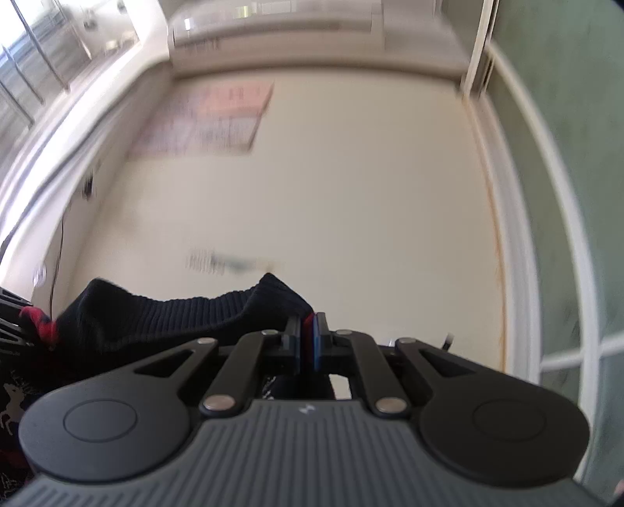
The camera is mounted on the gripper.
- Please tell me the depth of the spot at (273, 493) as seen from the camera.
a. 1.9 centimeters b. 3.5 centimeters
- b
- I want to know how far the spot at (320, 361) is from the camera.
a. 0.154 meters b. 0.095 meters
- b
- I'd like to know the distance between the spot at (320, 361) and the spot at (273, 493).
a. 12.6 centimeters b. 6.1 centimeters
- b
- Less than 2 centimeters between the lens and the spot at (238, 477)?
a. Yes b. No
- b
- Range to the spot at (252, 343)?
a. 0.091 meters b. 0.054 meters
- a
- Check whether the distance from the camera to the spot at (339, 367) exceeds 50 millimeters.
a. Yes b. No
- a
